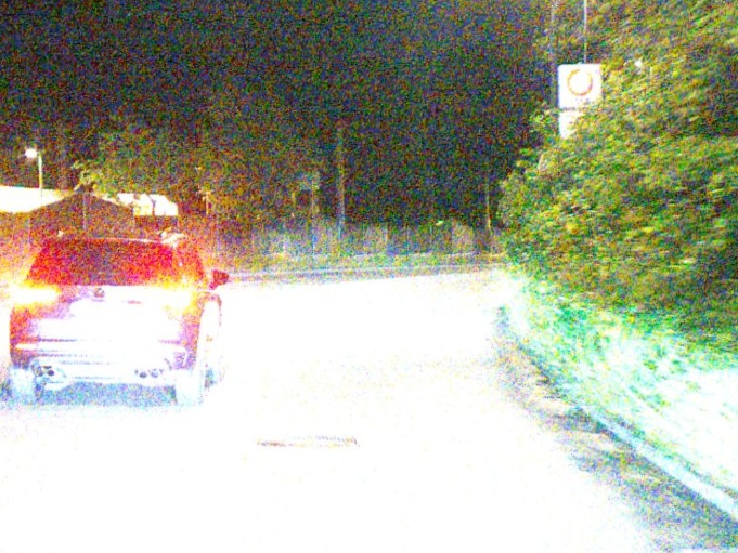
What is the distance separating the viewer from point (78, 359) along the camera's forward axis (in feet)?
48.9

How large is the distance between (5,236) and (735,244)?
44048 mm

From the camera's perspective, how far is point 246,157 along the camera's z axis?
75.4 meters

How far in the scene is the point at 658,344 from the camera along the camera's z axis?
13.7 metres

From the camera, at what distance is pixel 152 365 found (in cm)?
1504

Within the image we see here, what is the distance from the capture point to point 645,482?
38.0 ft

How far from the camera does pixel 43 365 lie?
589 inches

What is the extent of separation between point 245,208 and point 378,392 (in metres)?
55.4

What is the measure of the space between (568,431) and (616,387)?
1.72 feet

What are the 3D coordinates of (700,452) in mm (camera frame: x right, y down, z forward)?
(2040, 1039, 10978)

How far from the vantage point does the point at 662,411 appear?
36.4 feet

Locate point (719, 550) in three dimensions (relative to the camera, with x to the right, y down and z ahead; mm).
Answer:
(1788, 1335, 9118)

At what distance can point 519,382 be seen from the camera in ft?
64.8

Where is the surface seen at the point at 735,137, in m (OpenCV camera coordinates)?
(2.67, -0.97, 12.92)

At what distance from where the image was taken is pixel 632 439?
13.8 m
